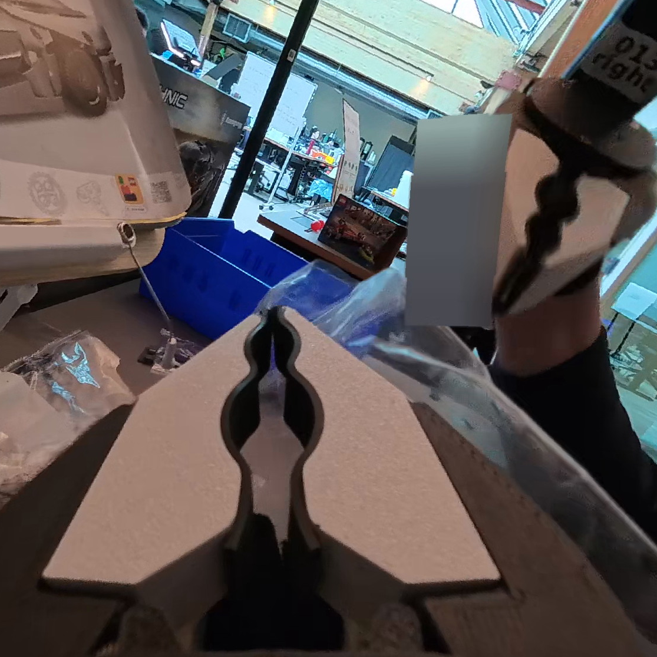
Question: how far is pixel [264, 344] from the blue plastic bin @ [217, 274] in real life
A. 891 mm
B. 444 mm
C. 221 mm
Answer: B. 444 mm

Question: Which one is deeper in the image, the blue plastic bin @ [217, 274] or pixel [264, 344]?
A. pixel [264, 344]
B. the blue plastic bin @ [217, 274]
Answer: B. the blue plastic bin @ [217, 274]

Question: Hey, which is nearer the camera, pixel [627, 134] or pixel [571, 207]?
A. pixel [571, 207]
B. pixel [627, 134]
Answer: A. pixel [571, 207]

